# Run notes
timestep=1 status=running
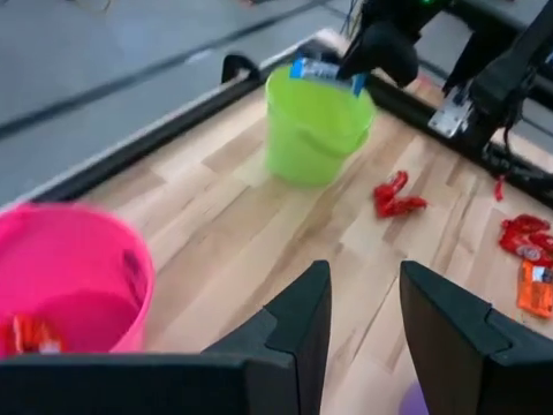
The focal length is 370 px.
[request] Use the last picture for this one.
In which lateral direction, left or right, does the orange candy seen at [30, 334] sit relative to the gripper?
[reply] Left
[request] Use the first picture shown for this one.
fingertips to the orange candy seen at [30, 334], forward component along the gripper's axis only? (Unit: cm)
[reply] ~15.6 cm
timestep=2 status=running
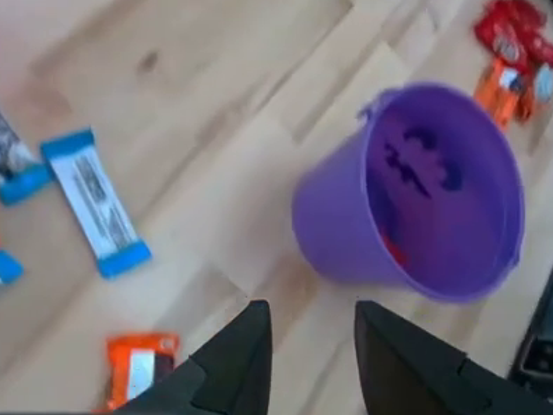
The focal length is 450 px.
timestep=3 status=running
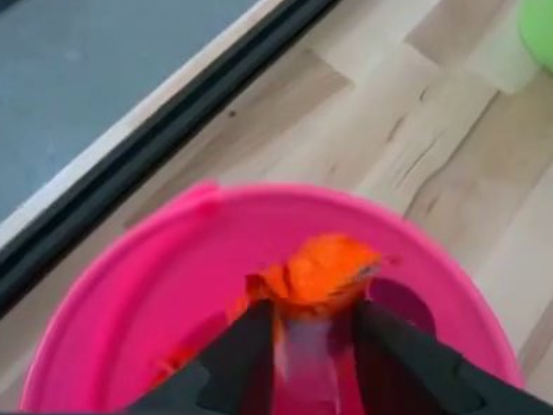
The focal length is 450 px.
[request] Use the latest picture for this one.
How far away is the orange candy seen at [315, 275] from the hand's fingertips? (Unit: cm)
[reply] ~1.1 cm
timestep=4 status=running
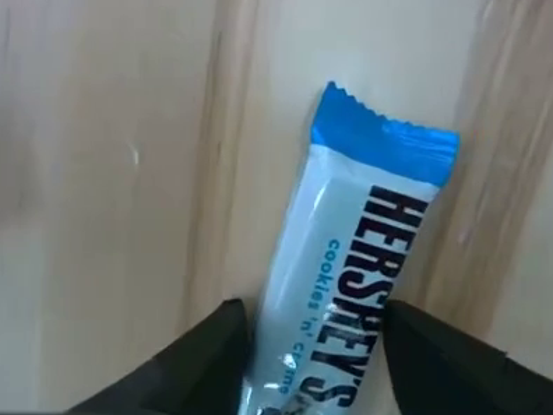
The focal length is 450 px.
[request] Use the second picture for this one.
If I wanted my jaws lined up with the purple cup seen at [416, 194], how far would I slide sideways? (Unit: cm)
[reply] Right by 11.4 cm
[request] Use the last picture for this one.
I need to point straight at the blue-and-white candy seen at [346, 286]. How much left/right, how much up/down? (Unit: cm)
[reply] Right by 0.4 cm, up by 1.7 cm
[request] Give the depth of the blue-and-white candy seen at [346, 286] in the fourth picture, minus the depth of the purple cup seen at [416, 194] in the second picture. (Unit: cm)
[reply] -30.6 cm
